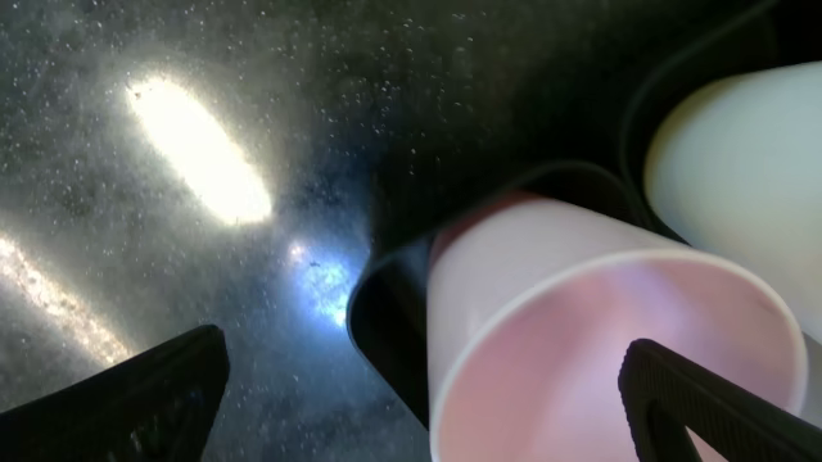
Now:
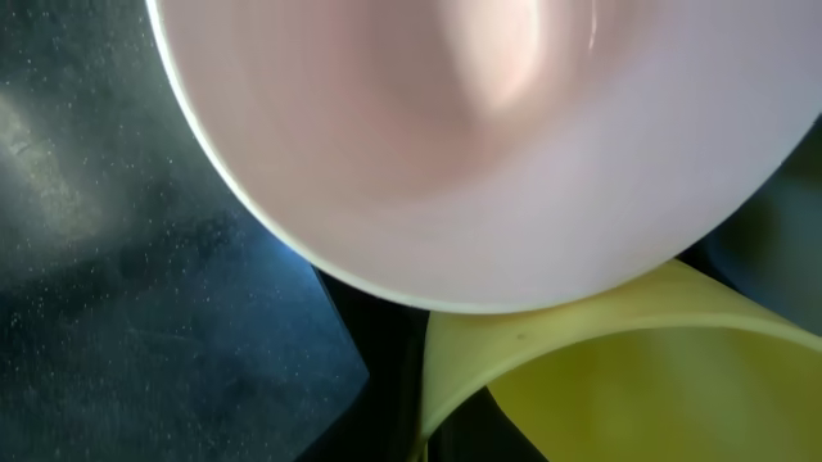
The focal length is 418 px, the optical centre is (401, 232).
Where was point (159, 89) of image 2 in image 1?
[277, 340]
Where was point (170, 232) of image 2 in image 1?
[297, 436]
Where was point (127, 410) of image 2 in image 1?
out of view
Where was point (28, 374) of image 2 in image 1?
out of view
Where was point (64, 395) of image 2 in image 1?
out of view
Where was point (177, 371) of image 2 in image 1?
out of view
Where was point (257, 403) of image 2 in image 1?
out of view
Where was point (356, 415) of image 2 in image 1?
on the gripper
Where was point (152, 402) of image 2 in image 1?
out of view
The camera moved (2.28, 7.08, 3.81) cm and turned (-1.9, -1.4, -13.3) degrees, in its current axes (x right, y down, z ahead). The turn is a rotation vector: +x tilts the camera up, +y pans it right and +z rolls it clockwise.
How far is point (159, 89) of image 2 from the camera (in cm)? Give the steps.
In image 1: (277, 340)
Lens distortion: small
Corrected for the turn = (277, 340) rotated by (1.9, 1.4, 13.3) degrees = (269, 295)
Disparity in y = 295 - 89 = 206 px
Pixels from centre = 295 - 232 = 63 px
Depth = (focal length * move down - pixels from centre * move ahead) / disparity = (418 * 7.08 - 63 * 3.81) / 206 = (2959.44 - 240.03) / 206 = 2719.41 / 206 = 13.2 cm
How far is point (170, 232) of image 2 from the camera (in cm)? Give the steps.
In image 1: (297, 436)
Lens distortion: small
Corrected for the turn = (297, 436) rotated by (1.9, 1.4, 13.3) degrees = (268, 390)
Disparity in y = 390 - 232 = 158 px
Pixels from centre = 390 - 232 = 158 px
Depth = (focal length * move down - pixels from centre * move ahead) / disparity = (418 * 7.08 - 158 * 3.81) / 158 = (2959.44 - 601.98) / 158 = 2357.46 / 158 = 14.9 cm
